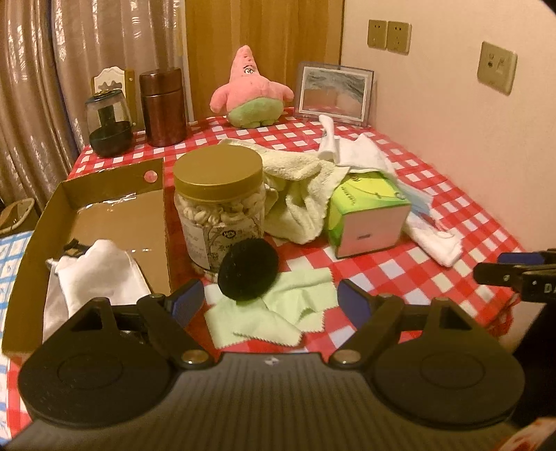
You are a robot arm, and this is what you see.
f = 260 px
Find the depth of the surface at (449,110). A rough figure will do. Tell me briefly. The estimated depth of the surface at (449,110) from the camera is 44 centimetres.
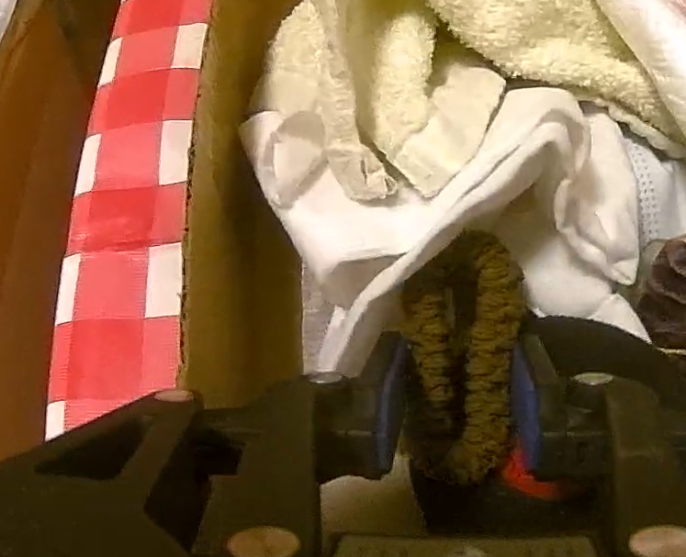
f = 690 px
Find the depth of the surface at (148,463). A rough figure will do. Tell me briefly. The estimated depth of the surface at (148,463) from the camera is 8 centimetres.
